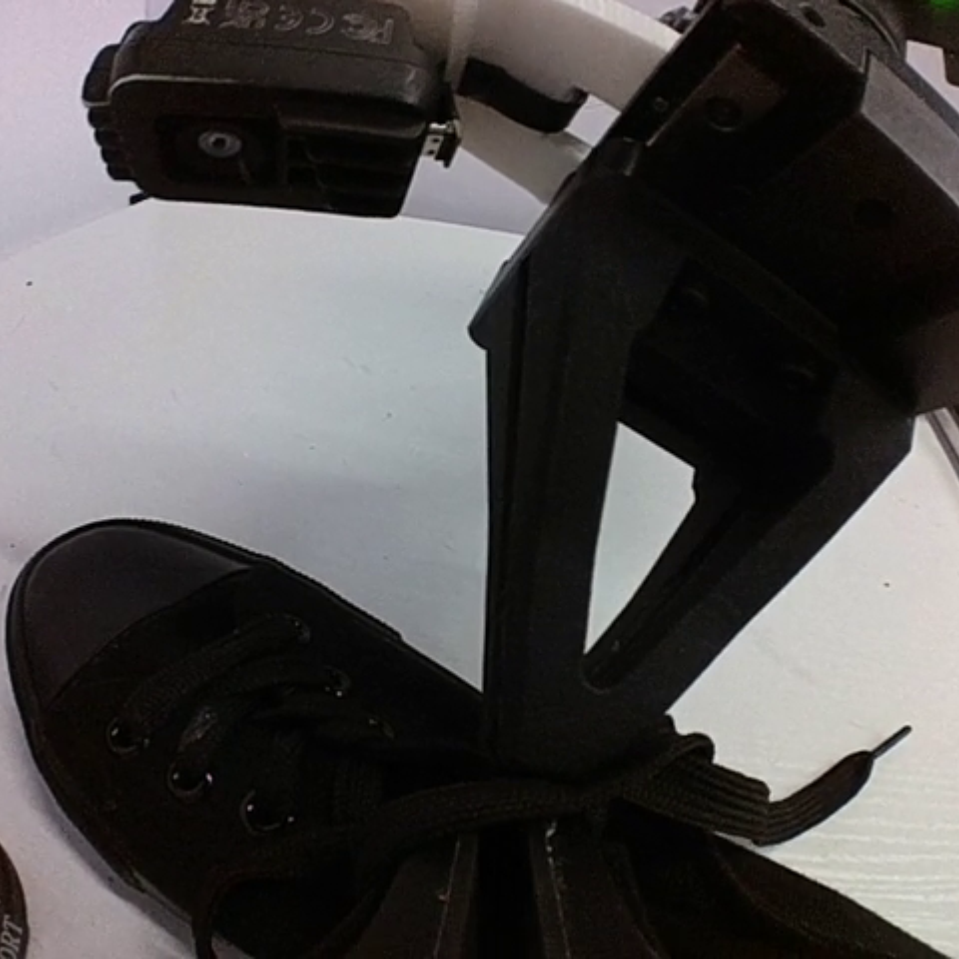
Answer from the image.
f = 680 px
<question>What's the remaining forward stroke to the black shoe located at <214, 704>?</question>
<answer>22 mm.</answer>
<question>How far must I translate sideways so my jaws align with the black shoe located at <214, 704>?
a: 56 mm to the left
b: 56 mm to the right</question>
<answer>a</answer>
